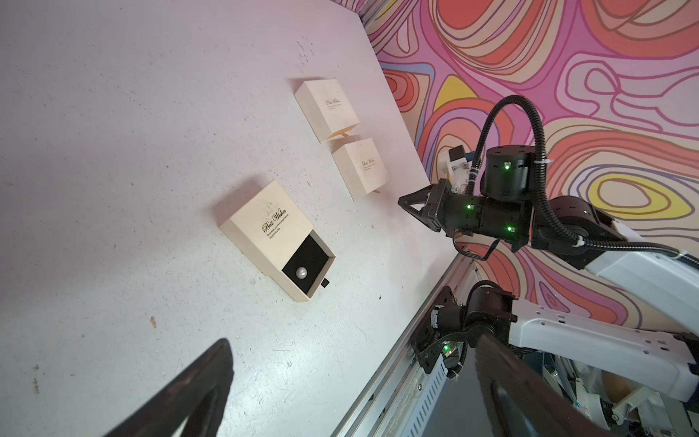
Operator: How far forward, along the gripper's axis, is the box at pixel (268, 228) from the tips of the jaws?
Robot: ~7.3 in
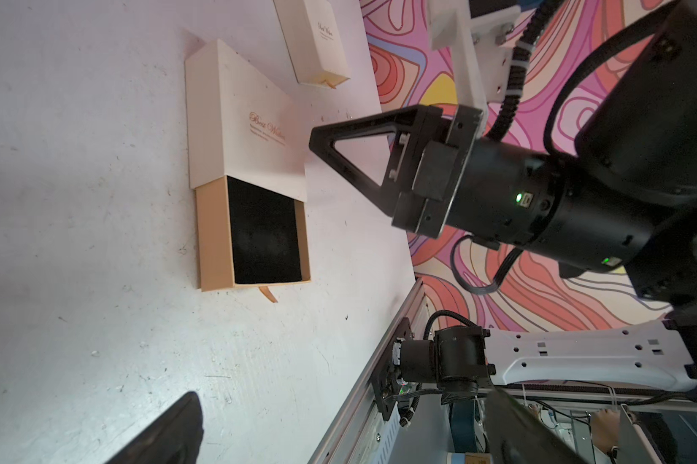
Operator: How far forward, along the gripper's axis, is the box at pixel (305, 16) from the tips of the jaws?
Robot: ~12.9 in
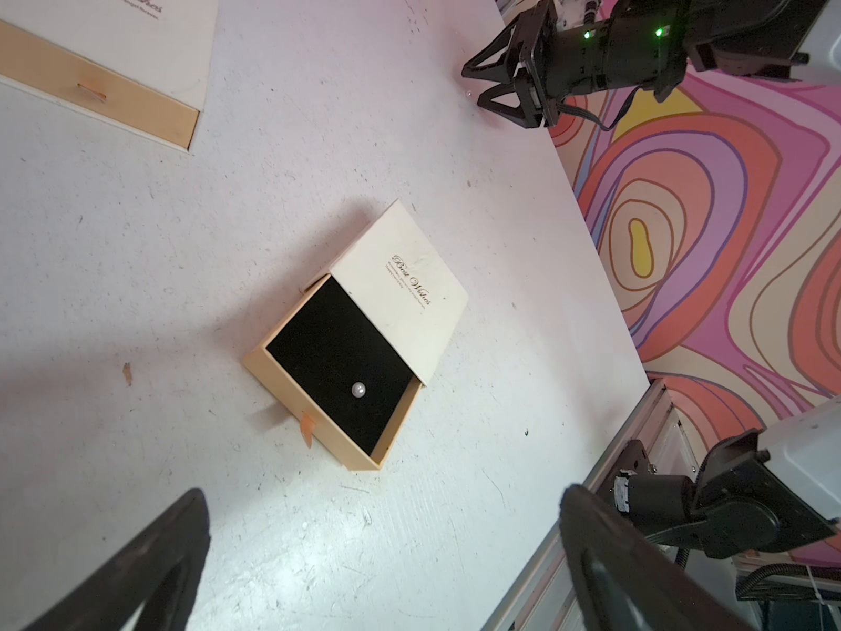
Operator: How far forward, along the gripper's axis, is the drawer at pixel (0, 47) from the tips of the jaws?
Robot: ~4.7 in
